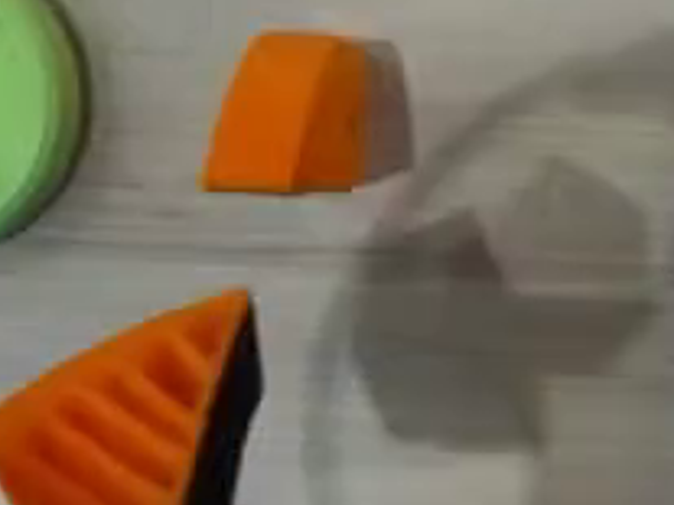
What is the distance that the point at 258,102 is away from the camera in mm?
273

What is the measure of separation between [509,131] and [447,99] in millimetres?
20

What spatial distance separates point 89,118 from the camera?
14.08 inches

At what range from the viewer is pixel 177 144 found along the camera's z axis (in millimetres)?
353

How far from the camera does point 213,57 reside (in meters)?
0.350

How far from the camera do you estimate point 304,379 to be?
0.352 meters

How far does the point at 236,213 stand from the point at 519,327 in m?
0.088

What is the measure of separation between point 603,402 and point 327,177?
0.360ft

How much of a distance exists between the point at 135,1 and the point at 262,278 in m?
0.086

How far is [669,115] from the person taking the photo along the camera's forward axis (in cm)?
32.7

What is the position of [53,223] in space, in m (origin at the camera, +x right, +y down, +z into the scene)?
(-0.080, -0.008, 0.362)

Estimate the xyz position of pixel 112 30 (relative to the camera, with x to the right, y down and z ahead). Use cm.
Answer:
(-6.3, -6.3, 35.4)

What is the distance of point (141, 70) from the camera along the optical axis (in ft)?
1.161

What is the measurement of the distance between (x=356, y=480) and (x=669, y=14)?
0.529 ft

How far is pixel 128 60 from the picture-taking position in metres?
0.354

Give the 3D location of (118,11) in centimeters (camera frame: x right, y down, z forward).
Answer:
(-6.1, -6.9, 35.4)

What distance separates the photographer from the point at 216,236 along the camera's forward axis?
13.90 inches

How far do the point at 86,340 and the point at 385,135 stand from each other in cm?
10.6
